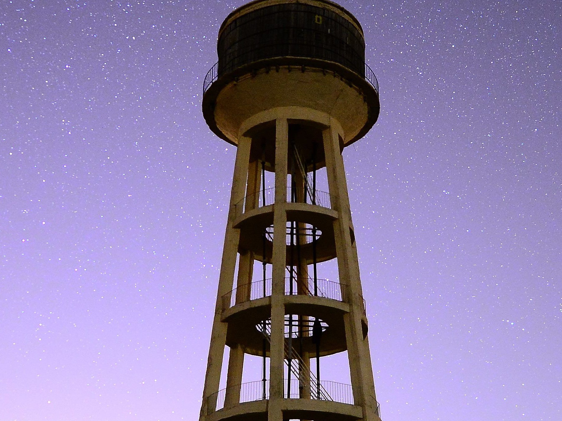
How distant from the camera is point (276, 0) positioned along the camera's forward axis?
134ft

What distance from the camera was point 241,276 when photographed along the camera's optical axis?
4008 cm

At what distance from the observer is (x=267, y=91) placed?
39.3 meters

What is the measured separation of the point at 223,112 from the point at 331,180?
511cm

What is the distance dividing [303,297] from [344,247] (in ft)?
8.93

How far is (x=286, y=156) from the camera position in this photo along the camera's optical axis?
38244 mm

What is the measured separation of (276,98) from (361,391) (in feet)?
35.3

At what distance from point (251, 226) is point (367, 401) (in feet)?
25.3

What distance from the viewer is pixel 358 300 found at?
121 feet

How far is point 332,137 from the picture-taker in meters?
39.6

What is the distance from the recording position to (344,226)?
37.8 meters

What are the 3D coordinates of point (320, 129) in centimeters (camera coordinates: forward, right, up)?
(3982, 141, 286)

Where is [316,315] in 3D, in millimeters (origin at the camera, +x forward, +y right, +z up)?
(37265, 1170, -3447)

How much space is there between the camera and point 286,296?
35.7 meters

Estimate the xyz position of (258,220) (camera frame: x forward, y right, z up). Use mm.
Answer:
(38325, -768, -325)

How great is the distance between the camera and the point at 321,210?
123 ft

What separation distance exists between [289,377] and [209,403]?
9.46 ft

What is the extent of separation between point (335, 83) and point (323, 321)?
8.28m
